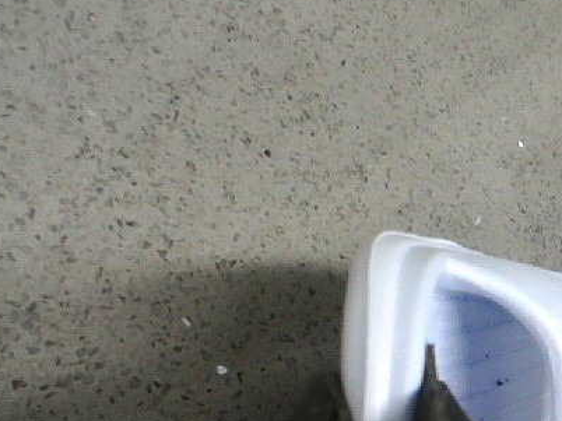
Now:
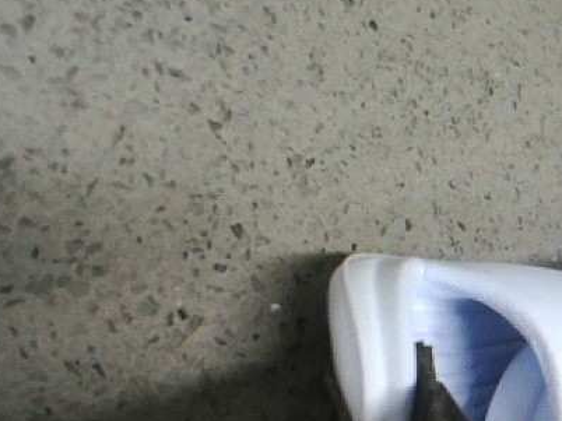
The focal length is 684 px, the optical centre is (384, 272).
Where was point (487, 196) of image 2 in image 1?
hidden
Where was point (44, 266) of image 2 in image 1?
[64, 369]
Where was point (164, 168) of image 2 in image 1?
[132, 290]
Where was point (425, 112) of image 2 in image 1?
[315, 207]
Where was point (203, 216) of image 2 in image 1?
[162, 316]
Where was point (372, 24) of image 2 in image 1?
[266, 153]
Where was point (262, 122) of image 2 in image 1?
[194, 243]
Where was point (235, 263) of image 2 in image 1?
[188, 344]
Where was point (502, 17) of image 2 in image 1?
[369, 121]
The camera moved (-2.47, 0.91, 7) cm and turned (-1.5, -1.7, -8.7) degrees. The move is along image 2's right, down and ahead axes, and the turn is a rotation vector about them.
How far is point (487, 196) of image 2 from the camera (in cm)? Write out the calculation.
Match in image 1: hidden, so can't triangulate
Depth by eye ≈ 19.2 cm
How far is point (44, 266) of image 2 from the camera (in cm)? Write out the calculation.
Match in image 1: (64, 369)
Lens distortion: small
With the camera's turn undone = (64, 369) rotated by (1.5, 1.7, 8.7) degrees = (80, 303)
Parallax in y = 303 − 266 = 37 px
Pixels from centre = 303 − 272 = 31 px
Depth = (focal length × move down − pixels from centre × move ahead) / parallax = (684 × 0.91 − 31 × 7) / 37 = (622.44 − 217) / 37 = 405.44 / 37 = 11.0 cm
